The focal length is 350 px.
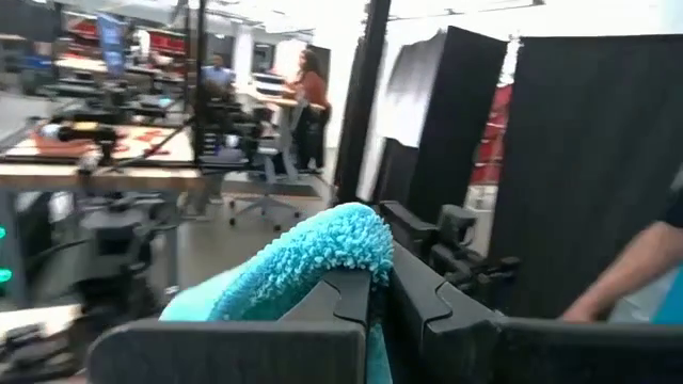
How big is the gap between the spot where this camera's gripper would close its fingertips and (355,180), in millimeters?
513

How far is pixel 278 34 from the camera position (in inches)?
191.52

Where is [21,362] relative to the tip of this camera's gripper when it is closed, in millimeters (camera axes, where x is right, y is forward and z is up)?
(-370, 275, -168)

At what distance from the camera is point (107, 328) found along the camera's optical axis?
398 millimetres

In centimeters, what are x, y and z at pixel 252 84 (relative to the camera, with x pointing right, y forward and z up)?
(-100.5, 379.5, 121.3)

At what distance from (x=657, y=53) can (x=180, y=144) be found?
221.9cm

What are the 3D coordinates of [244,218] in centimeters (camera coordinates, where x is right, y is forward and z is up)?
(-94.4, 330.5, -22.2)

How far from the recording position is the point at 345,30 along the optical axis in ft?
15.316

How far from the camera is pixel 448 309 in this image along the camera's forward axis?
62mm

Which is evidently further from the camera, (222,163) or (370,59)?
(222,163)

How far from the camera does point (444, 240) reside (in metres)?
0.736

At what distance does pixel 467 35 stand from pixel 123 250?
235.0 centimetres

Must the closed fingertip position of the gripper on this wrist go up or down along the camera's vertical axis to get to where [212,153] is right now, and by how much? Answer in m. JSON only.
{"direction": "up", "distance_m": 0.233}

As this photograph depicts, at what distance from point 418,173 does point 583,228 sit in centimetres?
109.4

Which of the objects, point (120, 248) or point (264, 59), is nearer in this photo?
point (120, 248)

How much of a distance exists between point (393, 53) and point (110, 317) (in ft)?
12.851

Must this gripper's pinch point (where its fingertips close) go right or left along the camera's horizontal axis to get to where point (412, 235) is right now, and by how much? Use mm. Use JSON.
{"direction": "right", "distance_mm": 154}

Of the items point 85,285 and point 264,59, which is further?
point 264,59

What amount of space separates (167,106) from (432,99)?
1918 mm

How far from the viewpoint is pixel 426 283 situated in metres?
0.073

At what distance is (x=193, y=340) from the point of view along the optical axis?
0.114 ft

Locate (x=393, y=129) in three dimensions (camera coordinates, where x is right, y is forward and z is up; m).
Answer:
(0.483, 3.376, 0.638)

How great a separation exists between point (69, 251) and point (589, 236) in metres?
2.858

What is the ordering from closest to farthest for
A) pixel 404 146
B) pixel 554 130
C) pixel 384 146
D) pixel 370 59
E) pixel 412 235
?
pixel 370 59 < pixel 412 235 < pixel 554 130 < pixel 404 146 < pixel 384 146

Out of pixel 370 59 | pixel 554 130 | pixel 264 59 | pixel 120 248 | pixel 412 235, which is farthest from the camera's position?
pixel 264 59

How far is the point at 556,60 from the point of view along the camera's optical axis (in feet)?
5.589

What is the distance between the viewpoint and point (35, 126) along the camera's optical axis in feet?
5.801
